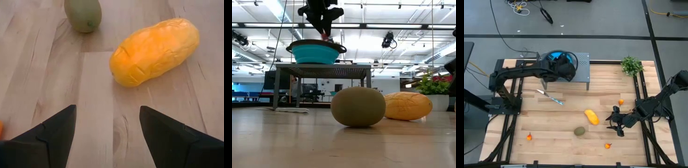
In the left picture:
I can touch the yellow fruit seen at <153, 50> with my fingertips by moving 4 centimetres right, 4 centimetres up and 5 centimetres forward.
